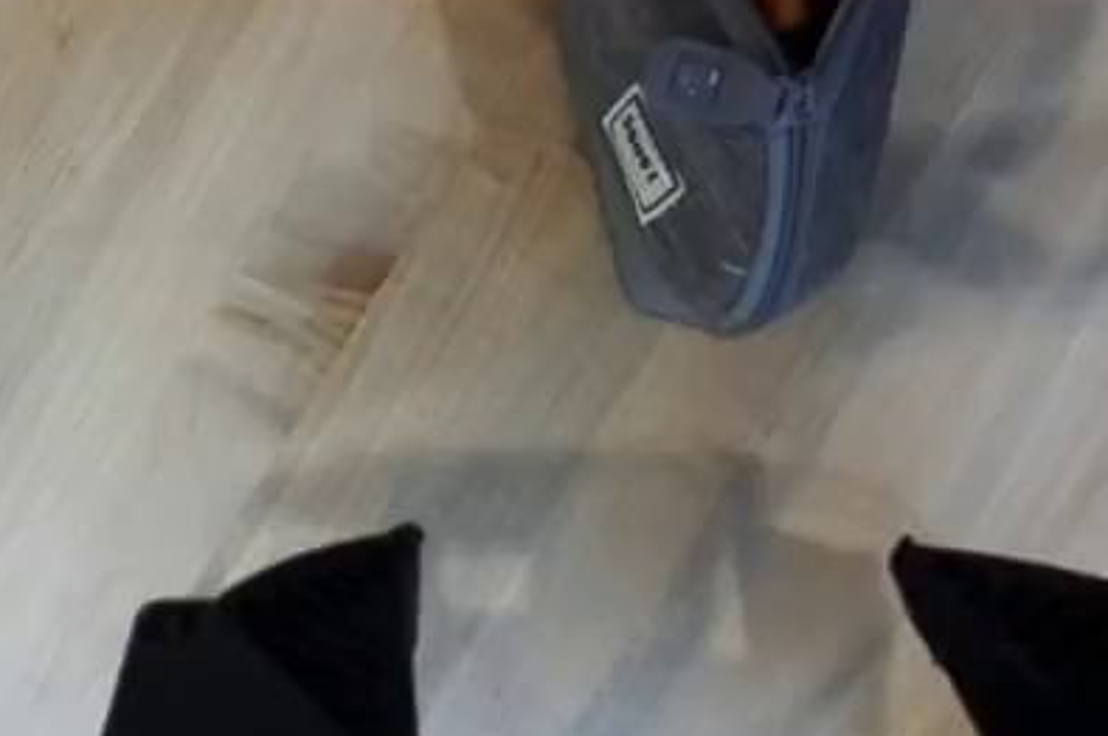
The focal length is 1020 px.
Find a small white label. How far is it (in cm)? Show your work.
Location: (653, 184)
Edge pixels: (616, 102), (665, 212)
Span in pixels = √((665 - 616)² + (212 - 102)²) = 120 px
Physical span ≈ 3.8 cm
Depth = focal length · physical span / span in pixels = 1020 · 3.8 / 120 = 32.3 cm
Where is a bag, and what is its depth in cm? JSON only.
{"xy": [735, 127], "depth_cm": 26.9}
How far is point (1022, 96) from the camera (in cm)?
34.9
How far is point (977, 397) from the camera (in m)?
0.344
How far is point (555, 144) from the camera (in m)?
0.357
